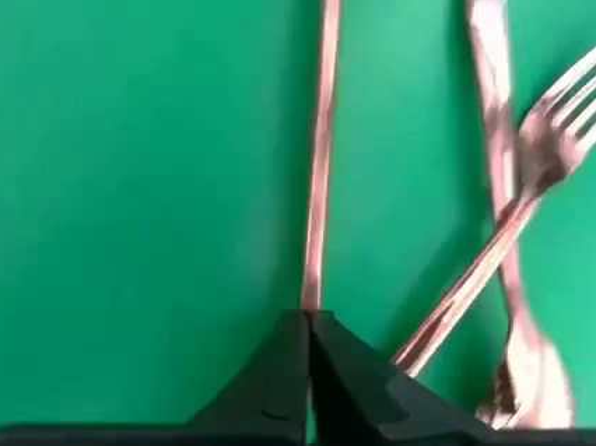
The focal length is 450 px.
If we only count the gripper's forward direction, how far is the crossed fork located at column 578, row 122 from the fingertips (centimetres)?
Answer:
Estimated 3.6 cm.
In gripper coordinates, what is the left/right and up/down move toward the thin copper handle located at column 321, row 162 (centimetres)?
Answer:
Move the gripper 0.4 cm right and 3.6 cm up.
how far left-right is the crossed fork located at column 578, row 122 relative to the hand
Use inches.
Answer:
3.1 in right.
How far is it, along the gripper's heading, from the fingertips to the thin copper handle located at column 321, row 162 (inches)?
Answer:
Estimated 0.7 in.
